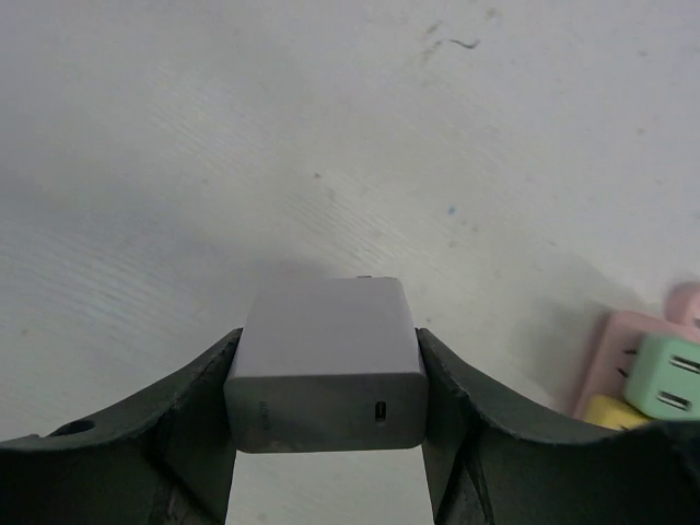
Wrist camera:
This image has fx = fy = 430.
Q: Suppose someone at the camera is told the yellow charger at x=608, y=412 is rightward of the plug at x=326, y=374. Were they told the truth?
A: yes
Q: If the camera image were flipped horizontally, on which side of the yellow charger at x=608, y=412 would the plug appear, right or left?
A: right
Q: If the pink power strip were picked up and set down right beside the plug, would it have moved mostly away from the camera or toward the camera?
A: toward the camera
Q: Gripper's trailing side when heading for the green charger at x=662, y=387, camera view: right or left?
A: left
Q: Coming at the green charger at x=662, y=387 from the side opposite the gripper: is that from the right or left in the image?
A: right
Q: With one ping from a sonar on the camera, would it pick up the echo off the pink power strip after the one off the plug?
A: yes
